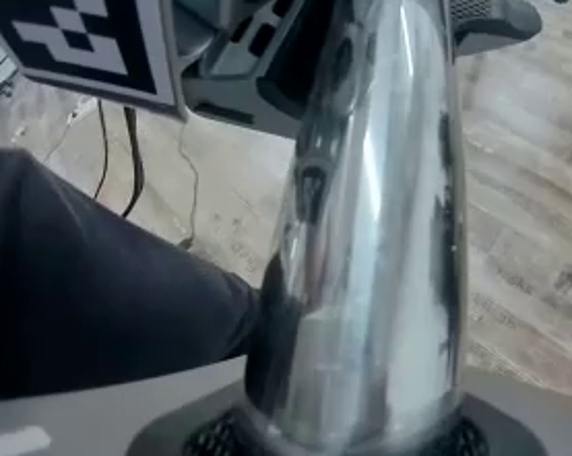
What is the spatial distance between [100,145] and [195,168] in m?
0.639

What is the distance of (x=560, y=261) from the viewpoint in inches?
24.14

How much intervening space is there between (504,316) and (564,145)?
0.577 meters

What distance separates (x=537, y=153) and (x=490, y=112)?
0.688 ft

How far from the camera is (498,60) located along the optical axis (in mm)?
891

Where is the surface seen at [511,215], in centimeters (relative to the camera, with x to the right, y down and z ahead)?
(60.0, -2.6, 70.6)

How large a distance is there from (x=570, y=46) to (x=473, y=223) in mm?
935

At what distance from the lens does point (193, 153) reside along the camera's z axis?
3.915ft

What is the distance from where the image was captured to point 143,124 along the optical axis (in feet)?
4.561

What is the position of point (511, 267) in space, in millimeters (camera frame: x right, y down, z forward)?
(561, 109, 663)

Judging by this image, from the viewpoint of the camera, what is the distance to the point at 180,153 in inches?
48.05

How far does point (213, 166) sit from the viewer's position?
1.131m

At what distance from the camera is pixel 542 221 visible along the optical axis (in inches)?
26.18

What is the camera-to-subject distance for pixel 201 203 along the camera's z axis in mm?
1084

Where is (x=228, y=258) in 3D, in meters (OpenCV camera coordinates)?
(-0.176, 0.094, 0.962)

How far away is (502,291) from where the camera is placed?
65.1 cm

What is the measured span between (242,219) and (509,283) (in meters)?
0.785
